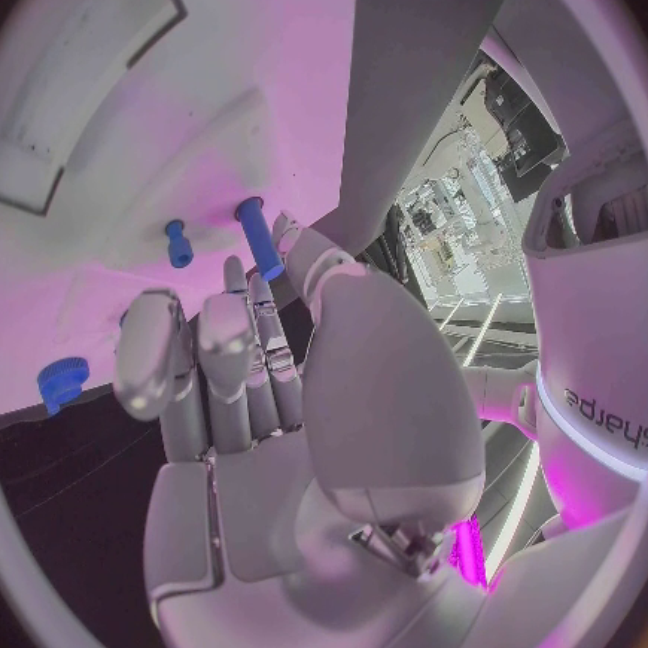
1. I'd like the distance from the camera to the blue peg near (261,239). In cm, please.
~12 cm
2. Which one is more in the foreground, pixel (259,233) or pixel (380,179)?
pixel (259,233)
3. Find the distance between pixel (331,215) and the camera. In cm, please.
~24 cm
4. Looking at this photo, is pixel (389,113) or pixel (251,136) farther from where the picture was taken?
pixel (389,113)
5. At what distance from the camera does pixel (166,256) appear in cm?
~11 cm
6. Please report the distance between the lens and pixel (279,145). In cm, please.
~10 cm
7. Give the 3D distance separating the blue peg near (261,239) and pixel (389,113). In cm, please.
~13 cm
